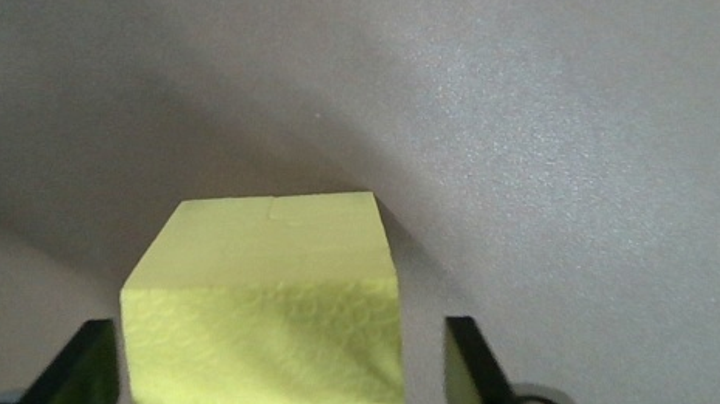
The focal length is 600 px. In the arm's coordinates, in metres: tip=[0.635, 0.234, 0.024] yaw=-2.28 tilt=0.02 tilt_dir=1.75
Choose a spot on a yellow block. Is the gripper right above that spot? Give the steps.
Yellow block: at (270, 344)
Spot straight below the gripper: (281, 331)
Gap right in the picture ≈ 0.001 m
Gap up in the picture ≈ 0.018 m (measured in the arm's xy plane; from this camera angle, the point appears below the landing spot)
Picture right, in the arm's axes = (cos(yaw), sin(yaw)) = (cos(-2.28), sin(-2.28)) = (-0.651, -0.759)
Picture up, in the arm's axes = (-sin(yaw), cos(yaw)) = (0.759, -0.651)
Move = gap right × picture right + gap up × picture up = 0.001 × (-0.651, -0.759) + 0.018 × (0.759, -0.651) = (0.013, -0.012) m
Goal = tip + move = (0.635, 0.234) + (0.013, -0.012) = (0.648, 0.222) m
Distance to move = √(0.013² + (-0.012)²) = 0.018 m
Lined up (within 0.02 m)? 0.018 < 0.02, so yes
